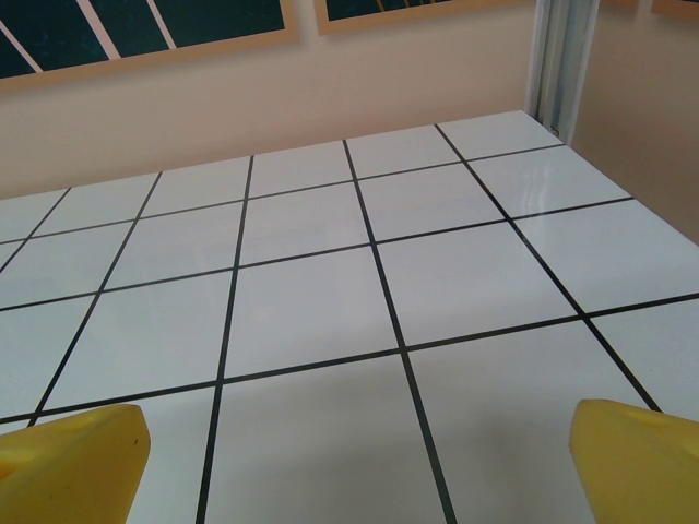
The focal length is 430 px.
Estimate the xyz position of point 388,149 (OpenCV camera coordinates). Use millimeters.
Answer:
(39, -118, 431)

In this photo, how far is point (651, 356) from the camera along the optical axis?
0.207 meters

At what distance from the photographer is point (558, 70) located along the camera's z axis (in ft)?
1.453

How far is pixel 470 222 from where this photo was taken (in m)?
0.315

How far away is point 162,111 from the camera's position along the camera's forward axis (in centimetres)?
44.0

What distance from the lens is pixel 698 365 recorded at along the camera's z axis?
0.657 feet

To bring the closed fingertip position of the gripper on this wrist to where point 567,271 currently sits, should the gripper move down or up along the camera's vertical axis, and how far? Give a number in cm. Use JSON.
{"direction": "up", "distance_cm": 3.2}

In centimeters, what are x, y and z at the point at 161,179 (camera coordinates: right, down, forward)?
(-19.5, -9.0, 44.6)

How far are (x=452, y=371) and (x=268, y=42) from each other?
36.0cm

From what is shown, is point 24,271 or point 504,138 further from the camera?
point 504,138

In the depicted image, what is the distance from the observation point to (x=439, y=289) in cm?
26.3

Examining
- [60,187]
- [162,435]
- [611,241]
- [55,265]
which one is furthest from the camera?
[60,187]

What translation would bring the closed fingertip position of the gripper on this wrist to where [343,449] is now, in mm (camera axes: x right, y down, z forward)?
(-5, 47, 98)

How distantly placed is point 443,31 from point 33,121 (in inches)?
16.62

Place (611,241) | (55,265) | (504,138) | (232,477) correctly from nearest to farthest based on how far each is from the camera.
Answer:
(232,477) < (611,241) < (55,265) < (504,138)

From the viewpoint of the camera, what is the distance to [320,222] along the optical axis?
1.121 feet

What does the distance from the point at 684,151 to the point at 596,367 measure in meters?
0.233

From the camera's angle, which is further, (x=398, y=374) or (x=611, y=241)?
(x=611, y=241)

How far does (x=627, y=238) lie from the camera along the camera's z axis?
10.93 inches

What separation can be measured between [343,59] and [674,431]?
0.436 m

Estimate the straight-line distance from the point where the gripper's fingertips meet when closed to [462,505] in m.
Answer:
0.103

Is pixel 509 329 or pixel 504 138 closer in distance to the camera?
pixel 509 329

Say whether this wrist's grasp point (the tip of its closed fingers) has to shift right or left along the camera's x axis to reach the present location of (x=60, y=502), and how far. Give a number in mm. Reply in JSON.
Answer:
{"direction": "left", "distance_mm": 48}

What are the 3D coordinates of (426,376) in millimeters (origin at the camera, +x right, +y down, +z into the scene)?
(39, 55, 216)

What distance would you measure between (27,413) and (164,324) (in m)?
0.082

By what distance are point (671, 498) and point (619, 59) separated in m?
0.431

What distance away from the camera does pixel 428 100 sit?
1.544ft
